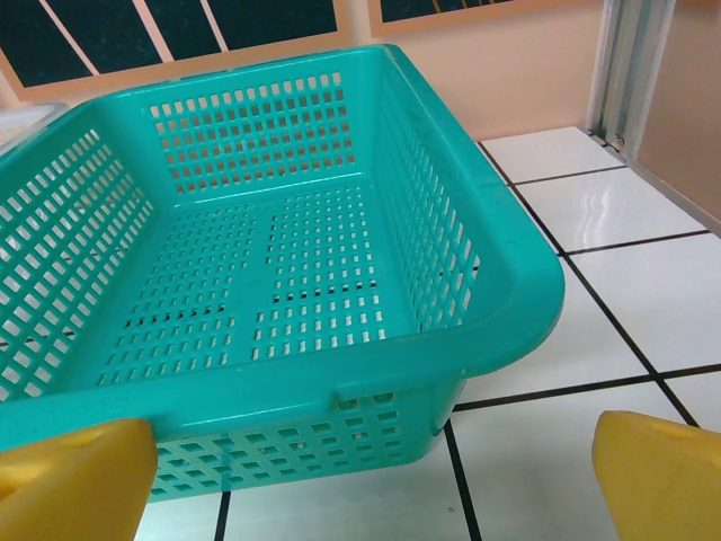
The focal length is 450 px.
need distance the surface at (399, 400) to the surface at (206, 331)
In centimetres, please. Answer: 17.7 cm
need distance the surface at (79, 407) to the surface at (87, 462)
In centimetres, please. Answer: 3.6 cm
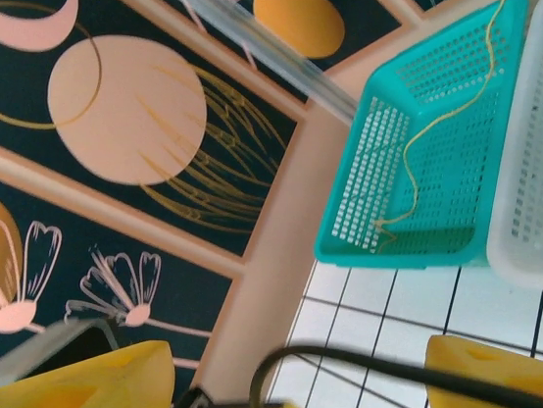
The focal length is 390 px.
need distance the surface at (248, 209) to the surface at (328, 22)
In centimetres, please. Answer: 36.6 cm
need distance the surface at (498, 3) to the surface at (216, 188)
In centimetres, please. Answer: 50.9 cm
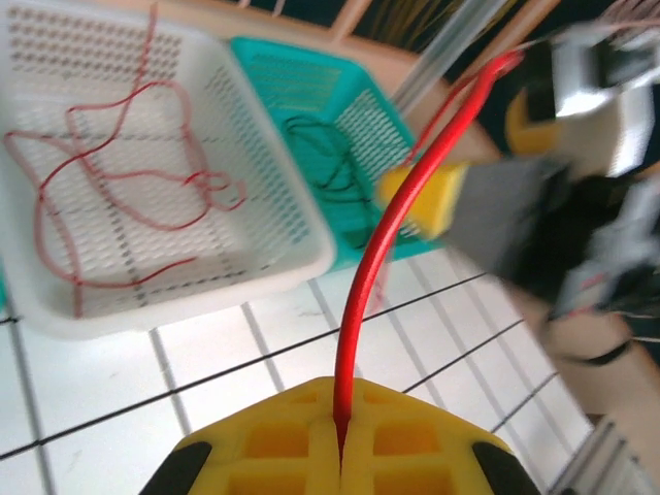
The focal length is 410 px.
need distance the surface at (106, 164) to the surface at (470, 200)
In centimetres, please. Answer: 40.6 cm
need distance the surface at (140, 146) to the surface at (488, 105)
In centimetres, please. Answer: 63.5 cm
